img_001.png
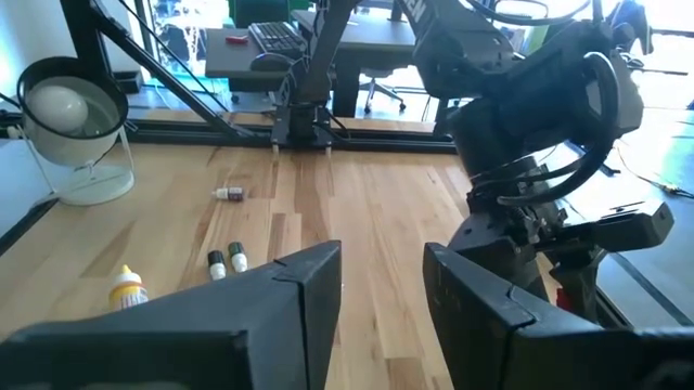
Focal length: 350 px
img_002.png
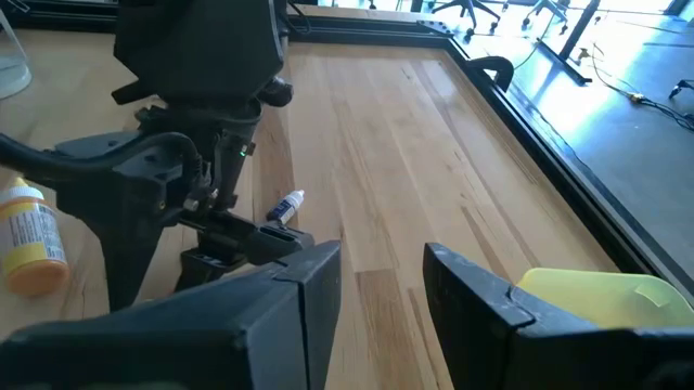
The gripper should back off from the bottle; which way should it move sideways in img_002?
right
